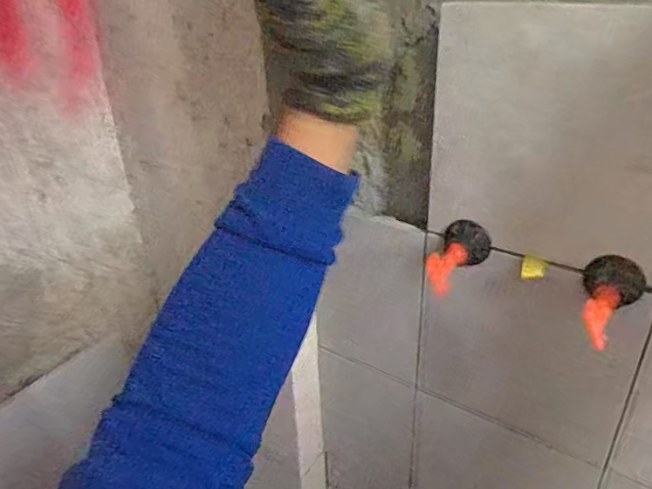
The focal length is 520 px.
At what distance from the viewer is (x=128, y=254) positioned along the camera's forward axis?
0.51 metres

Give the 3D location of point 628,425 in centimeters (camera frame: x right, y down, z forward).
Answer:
(20.2, 12.1, 33.7)

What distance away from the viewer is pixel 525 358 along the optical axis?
355 mm

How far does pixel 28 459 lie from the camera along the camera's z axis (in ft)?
1.58

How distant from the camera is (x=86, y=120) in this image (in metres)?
0.46

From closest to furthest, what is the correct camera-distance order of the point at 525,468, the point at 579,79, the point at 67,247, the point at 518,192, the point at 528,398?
the point at 579,79, the point at 518,192, the point at 528,398, the point at 525,468, the point at 67,247

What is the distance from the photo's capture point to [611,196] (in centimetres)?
28.2

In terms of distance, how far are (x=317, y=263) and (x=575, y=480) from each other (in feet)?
0.85

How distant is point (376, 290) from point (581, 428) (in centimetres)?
18.0

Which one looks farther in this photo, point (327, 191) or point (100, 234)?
point (100, 234)

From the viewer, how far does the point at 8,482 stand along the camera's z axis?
468 mm

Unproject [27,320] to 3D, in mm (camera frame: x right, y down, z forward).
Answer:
(-257, 65, 461)

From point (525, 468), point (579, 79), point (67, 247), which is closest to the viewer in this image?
point (579, 79)

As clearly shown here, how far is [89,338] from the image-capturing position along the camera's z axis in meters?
0.49

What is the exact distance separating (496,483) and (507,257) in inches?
8.88

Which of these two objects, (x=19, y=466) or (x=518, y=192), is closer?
(x=518, y=192)

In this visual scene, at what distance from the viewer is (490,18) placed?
0.938 ft

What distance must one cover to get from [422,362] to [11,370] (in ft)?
1.13

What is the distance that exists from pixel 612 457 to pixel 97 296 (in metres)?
0.45

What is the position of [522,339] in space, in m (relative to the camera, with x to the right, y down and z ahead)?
(0.135, 0.065, 0.350)

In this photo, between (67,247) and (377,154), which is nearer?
(377,154)

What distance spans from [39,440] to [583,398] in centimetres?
45.9

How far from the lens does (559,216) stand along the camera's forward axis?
303 mm
